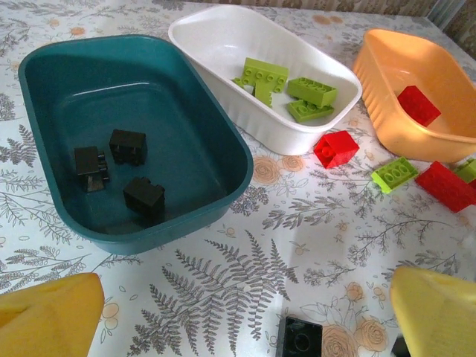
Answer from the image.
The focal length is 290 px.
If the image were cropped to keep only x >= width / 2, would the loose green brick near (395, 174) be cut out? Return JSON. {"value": "no"}
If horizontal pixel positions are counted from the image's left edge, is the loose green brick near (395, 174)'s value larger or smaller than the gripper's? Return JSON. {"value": "larger"}
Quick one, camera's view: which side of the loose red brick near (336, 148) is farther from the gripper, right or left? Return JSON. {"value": "right"}
